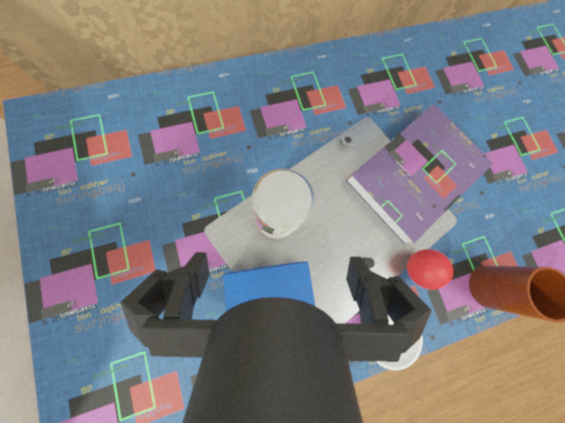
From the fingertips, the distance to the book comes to 317 mm.
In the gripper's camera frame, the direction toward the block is down.
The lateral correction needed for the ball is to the right.
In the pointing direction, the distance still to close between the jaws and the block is 85 mm.
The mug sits 340 mm from the gripper's fingertips.
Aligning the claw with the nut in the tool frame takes 114 mm to the right and 43 mm up.
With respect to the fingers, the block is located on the left.
